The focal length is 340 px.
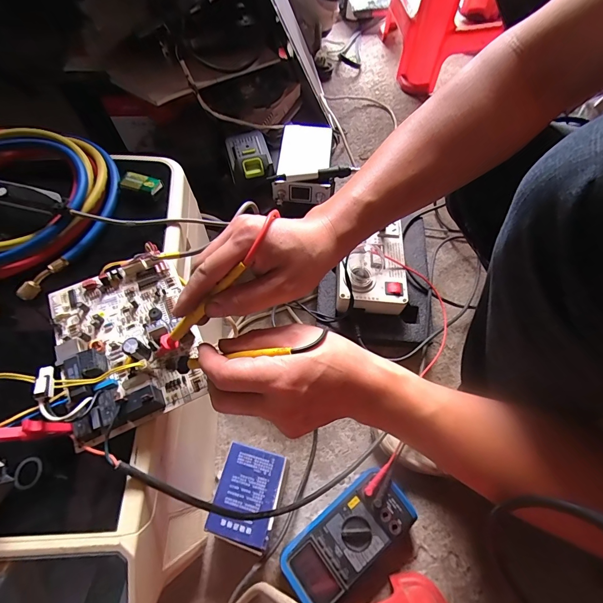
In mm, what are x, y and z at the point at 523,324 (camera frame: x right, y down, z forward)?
(155, 16, 240)

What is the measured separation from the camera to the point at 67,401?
11.29 inches

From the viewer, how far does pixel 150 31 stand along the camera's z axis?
0.592 m

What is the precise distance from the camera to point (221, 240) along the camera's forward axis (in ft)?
0.873

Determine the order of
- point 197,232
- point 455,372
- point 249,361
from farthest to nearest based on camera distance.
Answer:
1. point 455,372
2. point 197,232
3. point 249,361

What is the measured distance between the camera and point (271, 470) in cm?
47.8

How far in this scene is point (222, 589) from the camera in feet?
1.592

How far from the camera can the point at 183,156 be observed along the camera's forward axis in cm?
70.0

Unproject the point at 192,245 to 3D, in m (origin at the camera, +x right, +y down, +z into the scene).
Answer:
(-0.141, -0.072, 0.442)

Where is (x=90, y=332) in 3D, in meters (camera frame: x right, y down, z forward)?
(-0.205, 0.030, 0.333)

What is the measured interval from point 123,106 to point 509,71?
81.0cm

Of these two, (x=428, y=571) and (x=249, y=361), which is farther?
(x=428, y=571)

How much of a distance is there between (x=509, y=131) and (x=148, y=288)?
1.196ft

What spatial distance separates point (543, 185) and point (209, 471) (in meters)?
0.566

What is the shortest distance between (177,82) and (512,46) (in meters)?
0.544

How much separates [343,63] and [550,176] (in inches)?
42.00

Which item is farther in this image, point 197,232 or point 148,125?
point 148,125

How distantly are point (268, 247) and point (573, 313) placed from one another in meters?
0.191

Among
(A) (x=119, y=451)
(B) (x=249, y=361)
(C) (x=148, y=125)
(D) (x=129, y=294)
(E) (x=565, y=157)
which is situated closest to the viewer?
(E) (x=565, y=157)

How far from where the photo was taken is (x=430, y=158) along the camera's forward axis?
28.8 cm

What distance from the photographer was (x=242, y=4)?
2.122 feet

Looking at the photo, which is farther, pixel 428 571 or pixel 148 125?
pixel 148 125

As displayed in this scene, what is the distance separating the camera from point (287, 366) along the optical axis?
0.776 feet
